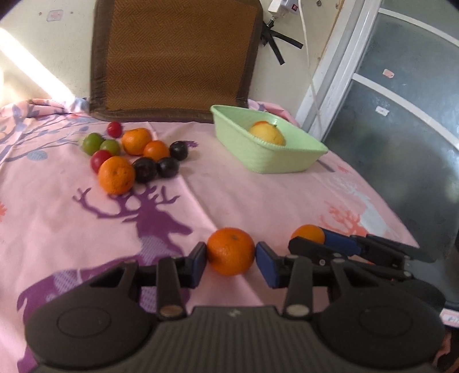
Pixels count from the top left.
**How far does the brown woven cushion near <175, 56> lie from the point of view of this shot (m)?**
0.372 m

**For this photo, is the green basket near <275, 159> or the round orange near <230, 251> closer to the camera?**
the round orange

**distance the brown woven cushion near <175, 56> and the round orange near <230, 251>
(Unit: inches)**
16.8 in

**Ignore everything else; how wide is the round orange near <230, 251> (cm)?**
3.3 cm

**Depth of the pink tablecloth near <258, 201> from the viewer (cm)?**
25.4 cm

